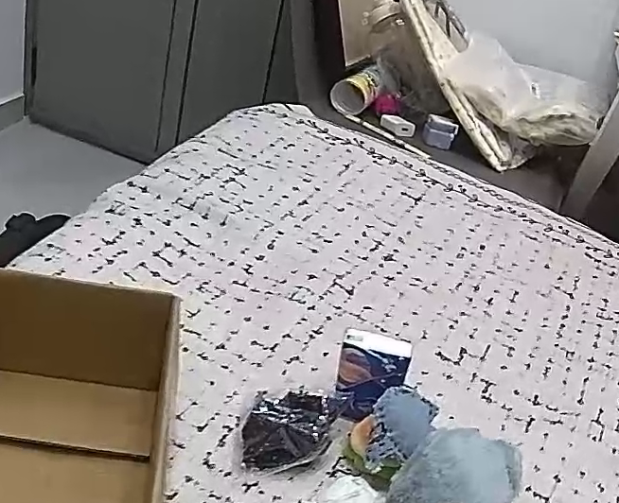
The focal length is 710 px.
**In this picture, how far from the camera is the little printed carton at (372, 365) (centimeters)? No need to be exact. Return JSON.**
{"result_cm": 50}

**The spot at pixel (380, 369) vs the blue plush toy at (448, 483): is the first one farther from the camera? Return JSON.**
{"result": true}

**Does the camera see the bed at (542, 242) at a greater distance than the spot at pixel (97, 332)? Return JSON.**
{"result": true}

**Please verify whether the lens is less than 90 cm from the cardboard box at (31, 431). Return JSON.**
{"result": true}

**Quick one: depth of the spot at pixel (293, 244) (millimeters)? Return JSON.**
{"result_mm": 709}

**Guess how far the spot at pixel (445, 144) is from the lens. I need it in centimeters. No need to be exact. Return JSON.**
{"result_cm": 108}

